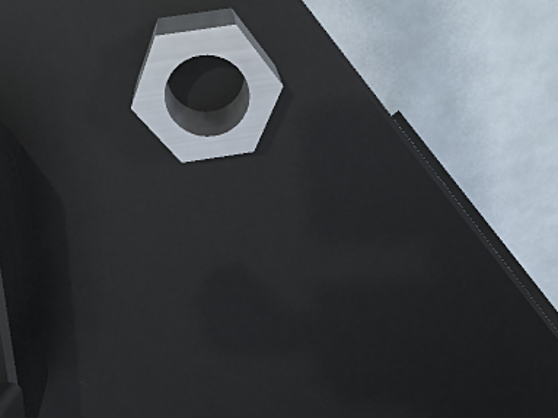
In camera coordinates, the nut located at x=198, y=125 has a depth of 19.6 cm.
The Euclidean distance from the nut located at x=198, y=125 to the point at x=313, y=382 measures 13.4 cm.
From the viewpoint of this photo, the point at x=121, y=42 is 19.3 cm away.
